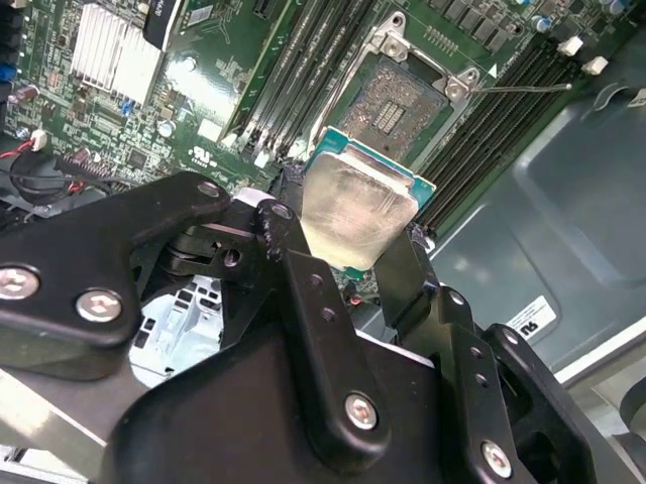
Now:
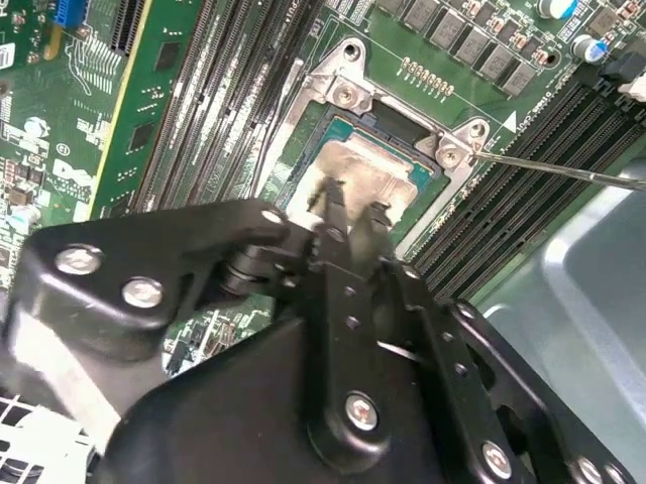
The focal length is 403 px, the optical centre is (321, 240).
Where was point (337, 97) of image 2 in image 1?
[386, 49]
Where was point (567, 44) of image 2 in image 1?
[527, 21]
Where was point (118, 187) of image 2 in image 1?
[247, 101]
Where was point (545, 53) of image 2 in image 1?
[514, 26]
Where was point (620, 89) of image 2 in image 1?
[557, 48]
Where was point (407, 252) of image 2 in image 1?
[422, 163]
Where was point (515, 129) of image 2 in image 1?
[496, 76]
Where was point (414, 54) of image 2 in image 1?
[435, 24]
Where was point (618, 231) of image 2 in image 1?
[560, 144]
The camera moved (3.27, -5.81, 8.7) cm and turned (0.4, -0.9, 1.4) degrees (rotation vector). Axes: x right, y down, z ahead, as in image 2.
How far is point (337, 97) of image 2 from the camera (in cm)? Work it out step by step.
Same point in image 1: (386, 49)
Lens distortion: small
Without the rotation = (386, 49) rotated by (-0.4, 0.9, -1.4) degrees = (388, 50)
Disparity in x = 388 - 337 = 51 px
Pixels from centre = 388 - 321 = 67 px
Depth = (focal length · move right - pixels from centre · move ahead) / disparity = (403 · 3.27 - 67 · 8.7) / 51 = (1317.81 - 582.9) / 51 = 734.91 / 51 = 14.4 cm
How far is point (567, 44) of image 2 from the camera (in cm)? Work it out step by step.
Same point in image 1: (527, 21)
Lens distortion: small
Without the rotation = (527, 21) rotated by (-0.4, 0.9, -1.4) degrees = (529, 18)
Disparity in x = 529 - 567 = -38 px
Pixels from centre = 529 - 321 = 208 px
Depth = (focal length · move right - pixels from centre · move ahead) / disparity = (403 · 3.27 - 208 · 8.7) / (-38) = (1317.81 - 1809.6) / (-38) = -491.79 / (-38) = 12.9 cm
